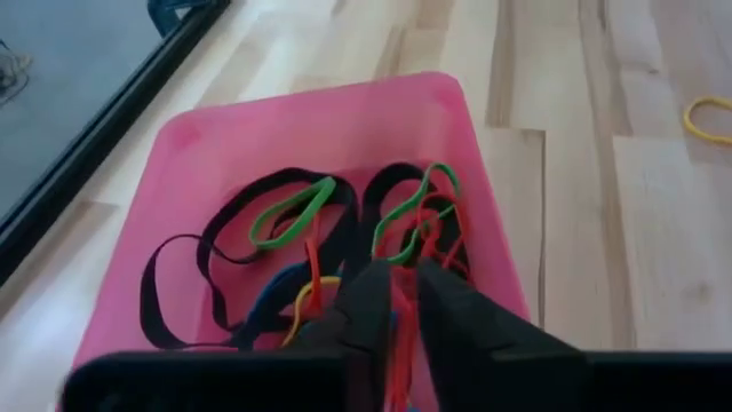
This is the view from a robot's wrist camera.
(1) Lateral offset, tool tip to the pink bin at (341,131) (centimetres)? Just the number. Use signs: + is right.
Solution: -3.0
(2) I'd like the distance from the camera to the pink bin. I need it in centimetres. Just the number.
Solution: 25.5
(3) Quick one: in the hand's frame, is the pink bin up or down from the tool line, and how far (centimetres)? Just the number. Positive means up.
Solution: +1.9
